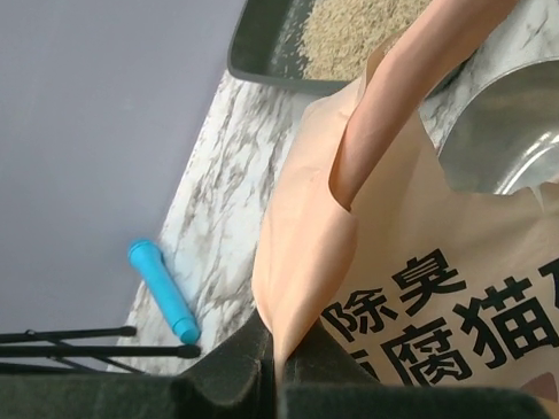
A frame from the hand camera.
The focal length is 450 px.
From the lens, the surface at <29, 321> is about 27 inches away.
Between the surface at <219, 94> and the surface at <424, 295>, the lens is nearest to the surface at <424, 295>.
The camera is separated from the surface at <39, 100> by 25 inches.
The surface at <285, 37> appears at a camera distance of 24 inches.
From the viewpoint of this photo, the surface at <129, 14> is 27 inches away.
In the real scene, the surface at <129, 14> and the surface at <76, 409> are separated by 29 inches, point to point.
